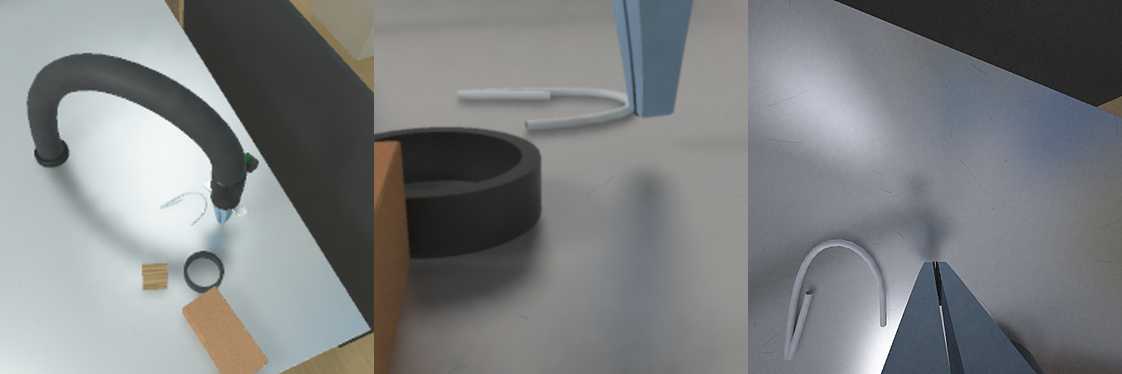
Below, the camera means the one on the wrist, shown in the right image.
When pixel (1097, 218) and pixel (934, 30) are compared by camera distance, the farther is pixel (934, 30).
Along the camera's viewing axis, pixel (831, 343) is fifteen centimetres out.
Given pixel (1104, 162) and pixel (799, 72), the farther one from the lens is pixel (1104, 162).
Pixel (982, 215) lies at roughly seventeen centimetres from the camera.
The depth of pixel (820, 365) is fifteen centimetres.
